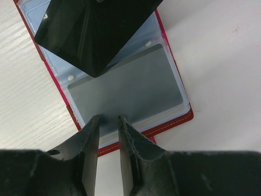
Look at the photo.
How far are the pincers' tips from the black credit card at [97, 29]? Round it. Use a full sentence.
The gap from the gripper tips to the black credit card at [97, 29] is around 3 in.
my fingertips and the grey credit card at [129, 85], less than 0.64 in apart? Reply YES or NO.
NO
